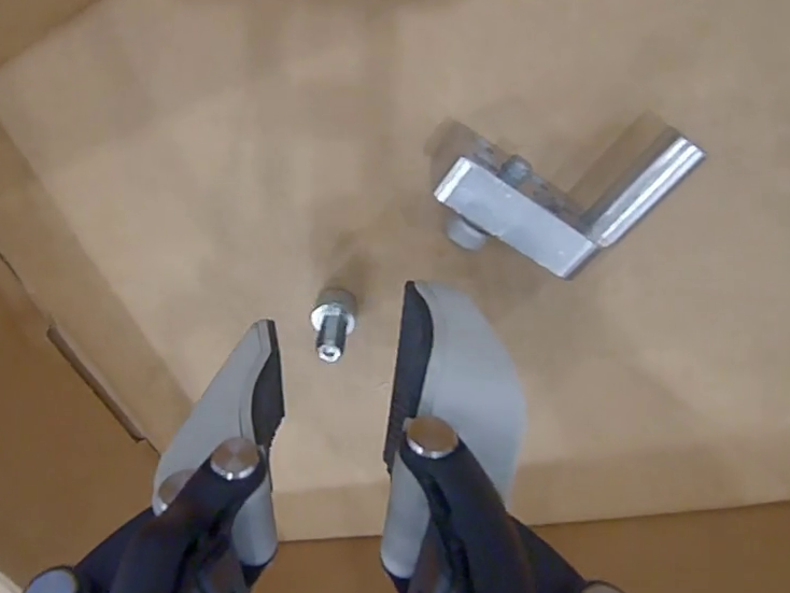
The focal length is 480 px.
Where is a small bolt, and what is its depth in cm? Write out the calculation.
Location: (336, 310)
Opposite edges: (334, 287), (334, 362)
Size in the image = 362 - 287 = 75 px
Actual size ~ 2.2 cm
Depth = focal length * actual size / size in the image = 480 * 2.2 / 75 = 14.1 cm
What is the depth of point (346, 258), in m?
0.14
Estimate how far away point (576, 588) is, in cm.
6.9
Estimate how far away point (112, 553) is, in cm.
7.6
